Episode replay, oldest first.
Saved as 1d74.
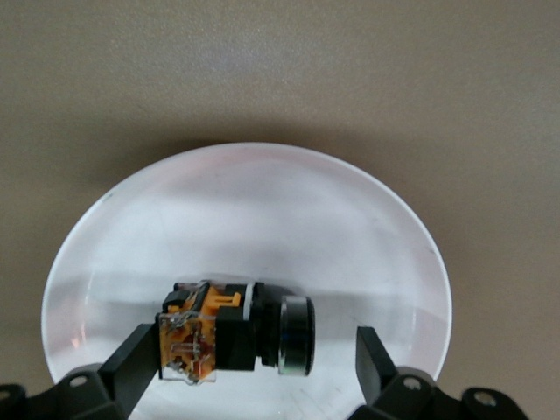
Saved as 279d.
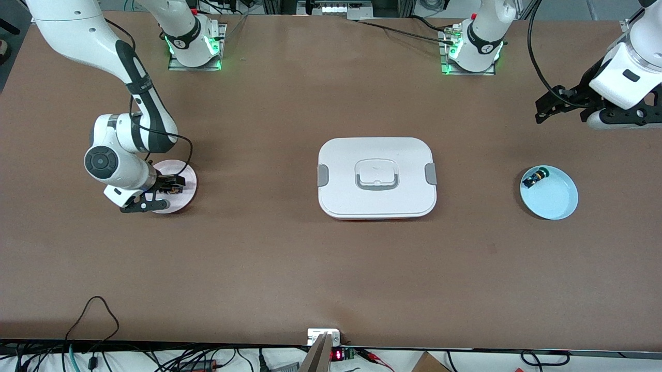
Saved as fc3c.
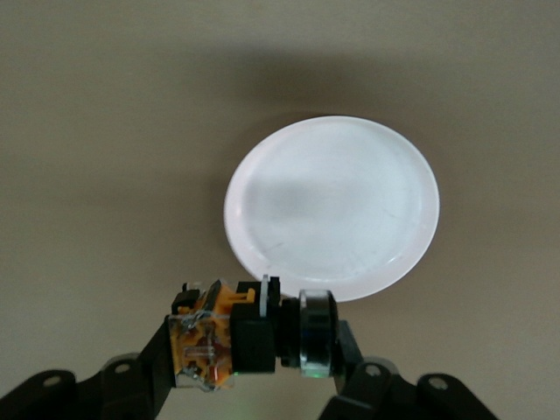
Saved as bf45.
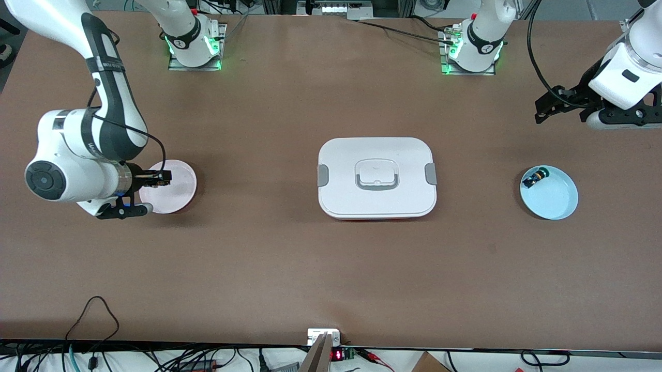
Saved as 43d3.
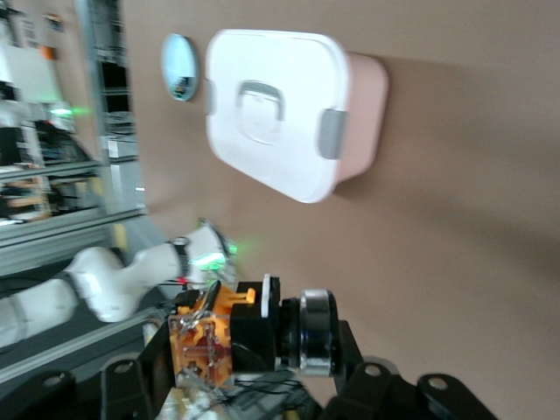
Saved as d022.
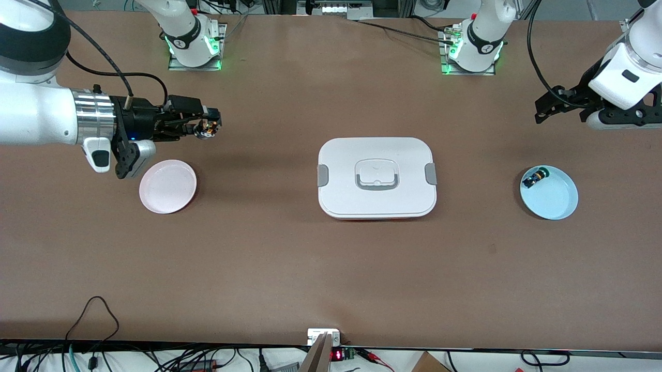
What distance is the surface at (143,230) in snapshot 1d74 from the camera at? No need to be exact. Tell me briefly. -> Approximately 152 mm.
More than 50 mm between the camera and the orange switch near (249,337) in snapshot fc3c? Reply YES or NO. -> YES
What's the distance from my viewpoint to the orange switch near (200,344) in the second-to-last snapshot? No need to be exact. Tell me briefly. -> Maybe 129 mm.
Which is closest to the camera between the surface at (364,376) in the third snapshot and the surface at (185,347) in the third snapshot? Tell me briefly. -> Closer: the surface at (364,376) in the third snapshot
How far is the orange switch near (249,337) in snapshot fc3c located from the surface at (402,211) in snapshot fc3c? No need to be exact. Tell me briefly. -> Roughly 219 mm in a straight line.
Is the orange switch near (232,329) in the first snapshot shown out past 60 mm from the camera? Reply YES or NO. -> YES
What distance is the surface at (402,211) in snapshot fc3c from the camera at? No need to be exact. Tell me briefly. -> 304 mm, roughly.
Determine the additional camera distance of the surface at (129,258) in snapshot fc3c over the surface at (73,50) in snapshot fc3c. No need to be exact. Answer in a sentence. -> The surface at (129,258) in snapshot fc3c is 90 mm farther back.
